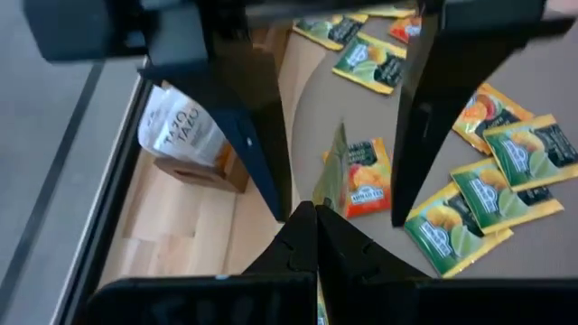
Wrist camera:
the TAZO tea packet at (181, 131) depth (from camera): 26.7 cm
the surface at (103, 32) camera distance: 8.6 cm
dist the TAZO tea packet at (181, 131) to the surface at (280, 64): 16.5 cm
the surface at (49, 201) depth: 138.6 cm
